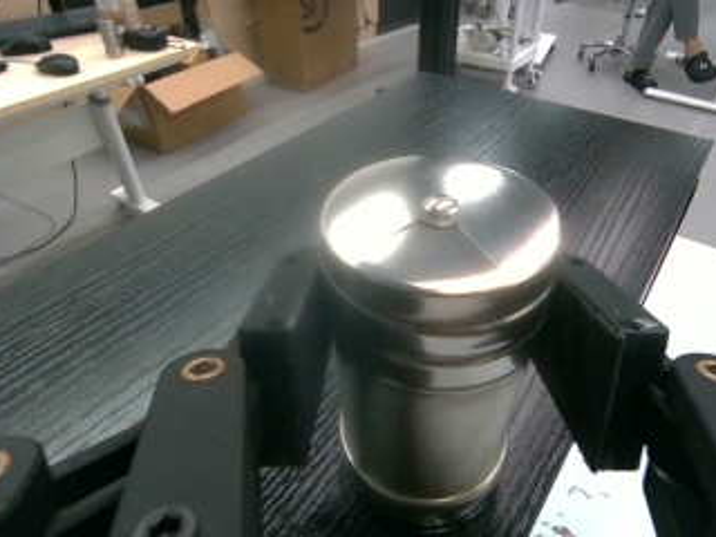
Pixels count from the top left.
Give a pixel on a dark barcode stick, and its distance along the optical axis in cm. No dark barcode stick visible
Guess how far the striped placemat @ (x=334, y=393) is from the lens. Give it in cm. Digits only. Not found
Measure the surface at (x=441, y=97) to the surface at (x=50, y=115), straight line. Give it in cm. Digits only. 151.5
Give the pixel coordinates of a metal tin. (x=441, y=240)
